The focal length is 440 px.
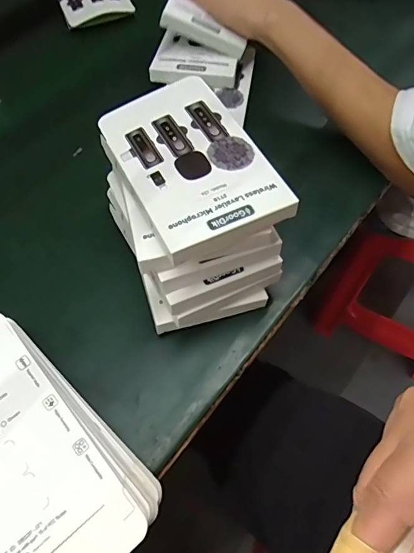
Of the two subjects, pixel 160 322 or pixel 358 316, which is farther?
pixel 358 316

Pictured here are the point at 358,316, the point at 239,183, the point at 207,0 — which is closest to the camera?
the point at 239,183

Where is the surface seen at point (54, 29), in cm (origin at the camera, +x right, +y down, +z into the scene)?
(-22.5, -36.4, 64.4)

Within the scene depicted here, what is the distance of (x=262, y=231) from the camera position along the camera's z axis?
0.329m

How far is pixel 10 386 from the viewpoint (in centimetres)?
31.0

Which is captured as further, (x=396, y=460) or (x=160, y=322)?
(x=160, y=322)

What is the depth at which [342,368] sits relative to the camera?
3.793 ft

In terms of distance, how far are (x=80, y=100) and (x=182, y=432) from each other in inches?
17.51

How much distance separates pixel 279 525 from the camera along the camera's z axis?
478 mm

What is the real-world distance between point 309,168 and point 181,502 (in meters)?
0.632

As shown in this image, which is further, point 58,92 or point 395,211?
point 395,211

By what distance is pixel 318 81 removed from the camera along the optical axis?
463 millimetres

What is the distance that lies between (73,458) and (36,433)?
0.104 ft

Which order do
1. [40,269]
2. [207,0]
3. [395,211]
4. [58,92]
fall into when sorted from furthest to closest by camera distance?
[395,211] → [58,92] → [207,0] → [40,269]

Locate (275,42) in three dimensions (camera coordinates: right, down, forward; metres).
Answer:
(0.075, -0.256, 0.478)

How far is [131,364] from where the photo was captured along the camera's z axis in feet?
1.230

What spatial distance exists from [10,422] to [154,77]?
0.412m

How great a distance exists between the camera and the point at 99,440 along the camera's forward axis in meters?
0.303

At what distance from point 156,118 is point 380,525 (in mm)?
321

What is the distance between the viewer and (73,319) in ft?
1.328

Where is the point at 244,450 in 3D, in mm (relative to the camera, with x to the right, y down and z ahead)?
(44, 200, 504)

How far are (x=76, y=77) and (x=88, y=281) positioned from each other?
33.6cm

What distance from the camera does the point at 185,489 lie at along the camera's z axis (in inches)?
31.77
